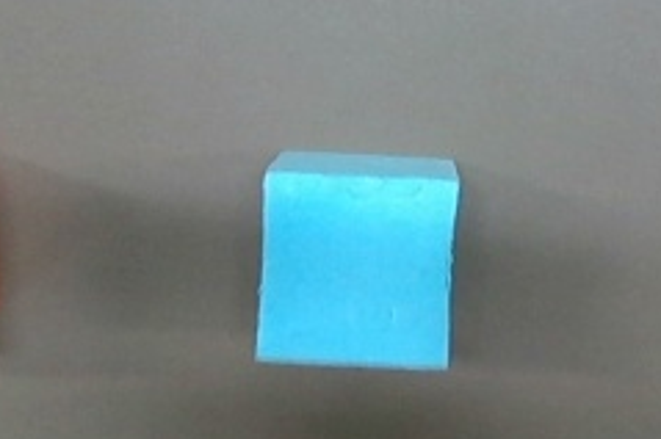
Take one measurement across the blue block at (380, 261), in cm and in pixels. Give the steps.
Real size ≈ 6.0 cm
Edge pixels: (262, 257), (455, 265)
Apparent size = √((455 - 262)² + (265 - 257)²) = 193 px
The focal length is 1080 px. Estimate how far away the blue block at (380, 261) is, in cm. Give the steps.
Depth = focal length × real size / apparent size = 1080 × 6.0 / 193 = 33.6 cm
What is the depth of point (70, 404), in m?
0.39
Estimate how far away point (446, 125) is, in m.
0.39
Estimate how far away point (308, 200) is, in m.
0.33
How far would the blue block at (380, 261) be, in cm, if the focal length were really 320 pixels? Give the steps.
Depth = focal length × real size / apparent size = 320 × 6.0 / 193 = 9.9 cm
